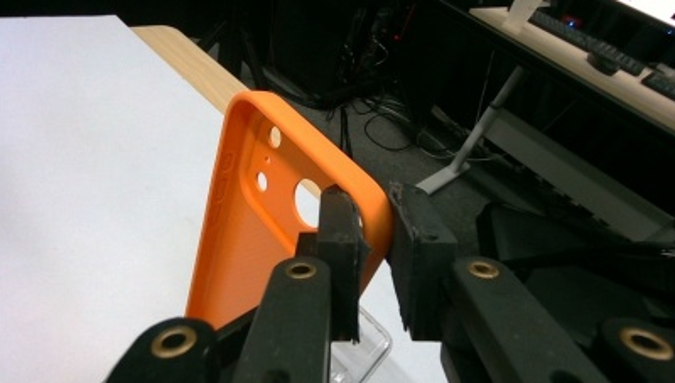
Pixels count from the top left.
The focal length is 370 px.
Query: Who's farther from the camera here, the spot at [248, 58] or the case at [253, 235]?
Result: The spot at [248, 58].
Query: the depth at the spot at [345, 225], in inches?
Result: Approx. 3.1 inches.
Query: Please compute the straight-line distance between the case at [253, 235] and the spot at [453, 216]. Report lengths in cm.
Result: Approx. 149.3 centimeters.
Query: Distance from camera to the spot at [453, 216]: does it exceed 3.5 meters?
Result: No.
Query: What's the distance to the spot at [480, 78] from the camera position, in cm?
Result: Approx. 165.4 centimeters.
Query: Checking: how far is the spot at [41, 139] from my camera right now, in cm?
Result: Approx. 37.8 centimeters.
